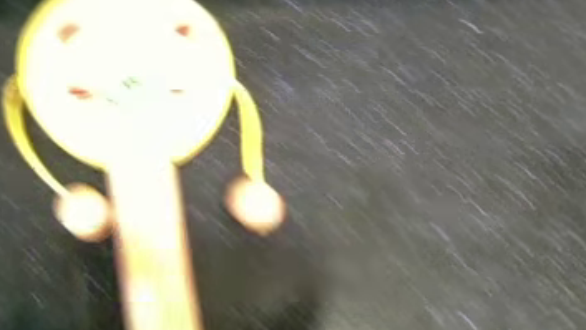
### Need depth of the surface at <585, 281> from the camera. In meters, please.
0.163 meters from the camera.

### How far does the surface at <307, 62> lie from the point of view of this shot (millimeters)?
I'd say 152 millimeters.

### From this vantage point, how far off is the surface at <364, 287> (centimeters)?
Maybe 14.4 centimeters.

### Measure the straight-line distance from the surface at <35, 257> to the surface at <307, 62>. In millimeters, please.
Estimated: 88 millimeters.

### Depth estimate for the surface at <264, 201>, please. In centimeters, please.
Roughly 13.5 centimeters from the viewpoint.

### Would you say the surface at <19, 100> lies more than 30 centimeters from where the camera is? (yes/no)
no

